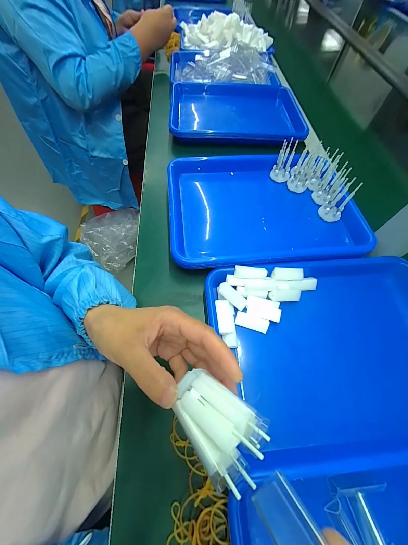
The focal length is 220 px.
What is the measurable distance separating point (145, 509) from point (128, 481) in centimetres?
3.1

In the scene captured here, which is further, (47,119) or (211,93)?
(47,119)

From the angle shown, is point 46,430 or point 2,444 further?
point 46,430

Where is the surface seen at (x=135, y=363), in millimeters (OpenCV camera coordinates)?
(-53, 70, 166)

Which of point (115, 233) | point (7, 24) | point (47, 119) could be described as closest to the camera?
point (7, 24)

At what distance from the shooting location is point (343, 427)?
25.6 cm

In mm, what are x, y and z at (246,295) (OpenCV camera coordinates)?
(64, 34, 322)

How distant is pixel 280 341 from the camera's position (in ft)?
1.005

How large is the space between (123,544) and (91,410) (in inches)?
4.82

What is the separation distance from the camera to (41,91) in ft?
2.273

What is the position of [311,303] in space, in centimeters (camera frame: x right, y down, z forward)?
(16.9, 4.8, 33.7)

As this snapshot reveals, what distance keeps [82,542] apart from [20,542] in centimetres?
11.2

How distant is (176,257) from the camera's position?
32.3 centimetres

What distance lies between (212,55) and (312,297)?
33.61 inches

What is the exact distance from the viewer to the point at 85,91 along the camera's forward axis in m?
0.625

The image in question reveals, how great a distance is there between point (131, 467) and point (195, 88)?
83.4cm

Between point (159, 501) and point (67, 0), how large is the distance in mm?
1091

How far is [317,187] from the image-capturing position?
0.425 meters

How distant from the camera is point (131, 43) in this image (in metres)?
0.630

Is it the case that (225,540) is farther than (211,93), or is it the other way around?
(211,93)

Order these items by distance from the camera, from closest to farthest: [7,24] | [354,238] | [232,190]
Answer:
[354,238], [232,190], [7,24]

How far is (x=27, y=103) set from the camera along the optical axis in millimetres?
730

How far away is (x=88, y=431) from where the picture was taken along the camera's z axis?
239mm
